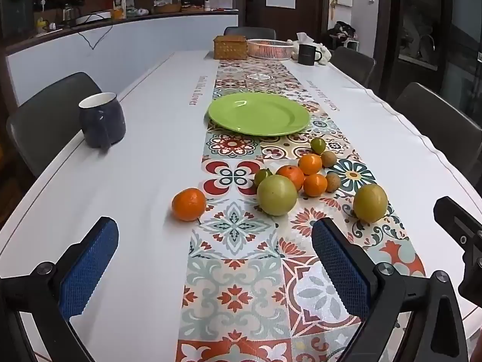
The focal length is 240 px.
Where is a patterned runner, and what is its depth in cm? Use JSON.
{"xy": [236, 294], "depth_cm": 19.6}
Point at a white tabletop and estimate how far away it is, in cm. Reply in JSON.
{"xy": [149, 137], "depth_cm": 44.7}
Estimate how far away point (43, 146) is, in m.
0.407
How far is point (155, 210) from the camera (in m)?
0.290
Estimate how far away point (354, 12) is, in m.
1.835
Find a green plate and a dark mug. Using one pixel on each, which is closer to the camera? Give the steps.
Green plate: at (259, 113), depth ≈ 51.7 cm
Dark mug: at (101, 119), depth ≈ 36.8 cm
Comparison: 36.8 < 51.7
Answer: dark mug
